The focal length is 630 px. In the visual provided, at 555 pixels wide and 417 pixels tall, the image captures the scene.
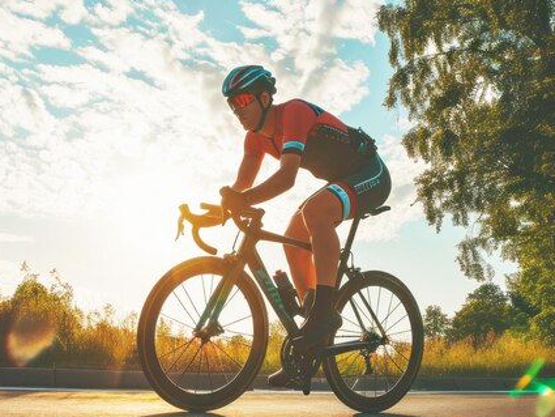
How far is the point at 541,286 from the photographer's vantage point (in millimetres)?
42372

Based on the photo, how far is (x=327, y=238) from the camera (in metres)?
4.10

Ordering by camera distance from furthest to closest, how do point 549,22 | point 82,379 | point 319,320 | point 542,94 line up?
point 549,22 → point 542,94 → point 82,379 → point 319,320

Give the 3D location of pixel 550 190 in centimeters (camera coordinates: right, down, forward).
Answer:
(882, -59, 2044)

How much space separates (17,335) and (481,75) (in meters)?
17.8

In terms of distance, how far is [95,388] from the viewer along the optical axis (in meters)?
7.53

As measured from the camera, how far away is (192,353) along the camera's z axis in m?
4.00

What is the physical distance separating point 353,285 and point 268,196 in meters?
1.00

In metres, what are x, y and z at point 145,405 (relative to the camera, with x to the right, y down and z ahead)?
(-0.89, 1.34, 4.29)

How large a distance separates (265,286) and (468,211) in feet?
60.3

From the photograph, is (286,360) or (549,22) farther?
(549,22)

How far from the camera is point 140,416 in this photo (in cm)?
359

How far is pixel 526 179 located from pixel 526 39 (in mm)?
4523

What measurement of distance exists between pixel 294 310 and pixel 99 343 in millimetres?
5487

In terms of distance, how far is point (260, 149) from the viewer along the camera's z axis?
183 inches

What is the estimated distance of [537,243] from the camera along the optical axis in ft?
74.8

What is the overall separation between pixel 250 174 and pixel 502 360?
379 inches

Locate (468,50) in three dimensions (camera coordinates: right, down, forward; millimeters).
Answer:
(6568, -5442, 21776)

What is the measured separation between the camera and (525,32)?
1921 centimetres

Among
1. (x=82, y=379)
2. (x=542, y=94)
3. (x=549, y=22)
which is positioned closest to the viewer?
(x=82, y=379)

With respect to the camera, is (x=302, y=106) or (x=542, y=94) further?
(x=542, y=94)

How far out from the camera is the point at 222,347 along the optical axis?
4080mm
